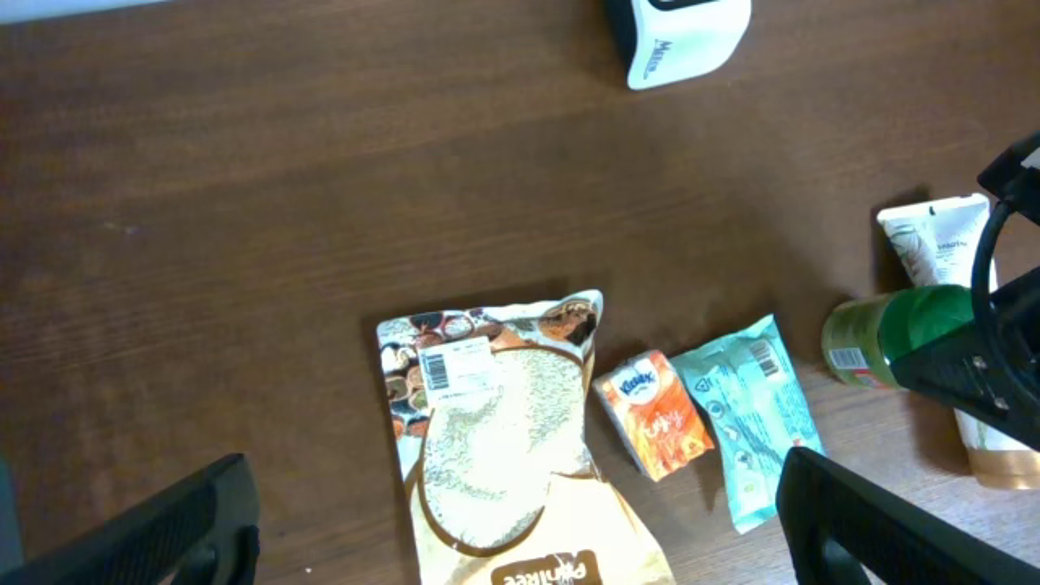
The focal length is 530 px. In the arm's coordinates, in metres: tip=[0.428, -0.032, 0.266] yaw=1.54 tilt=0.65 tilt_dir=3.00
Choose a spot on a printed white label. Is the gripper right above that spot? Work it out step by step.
Printed white label: pixel (457, 364)
Spot straight below the gripper: (482, 419)
Offset right in the picture ≈ -0.018 m
Offset up in the picture ≈ 0.035 m
Picture right, in the arm's axes = (cos(yaw), sin(yaw)) = (cos(1.54), sin(1.54)) = (0.031, 1.000)
Picture up, in the arm's axes = (-sin(yaw), cos(yaw)) = (-1.000, 0.031)
Move = offset right × picture right + offset up × picture up = -0.018 × (0.031, 1.000) + 0.035 × (-1.000, 0.031) = (-0.036, -0.017) m
Target = tip + move = (0.428, -0.032) + (-0.036, -0.017) = (0.392, -0.049) m
Distance to move = √((-0.036)² + (-0.017)²) = 0.040 m
Lined up (within 0.02 m)? 0.040 ≥ 0.02, so no
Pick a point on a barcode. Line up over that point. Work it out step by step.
Barcode: pixel (847, 358)
Spot straight below the gripper: (482, 419)
Offset right in the picture ≈ 0.254 m
Offset up in the picture ≈ 0.044 m
Picture right, in the arm's axes = (cos(yaw), sin(yaw)) = (cos(1.54), sin(1.54)) = (0.031, 1.000)
Picture up, in the arm's axes = (-sin(yaw), cos(yaw)) = (-1.000, 0.031)
Move = offset right × picture right + offset up × picture up = 0.254 × (0.031, 1.000) + 0.044 × (-1.000, 0.031) = (-0.036, 0.255) m
Target = tip + move = (0.428, -0.032) + (-0.036, 0.255) = (0.392, 0.223) m
Distance to move = √((-0.036)² + 0.255²) = 0.258 m
Lined up before the move (within 0.02 m)? 0.258 ≥ 0.02, so no
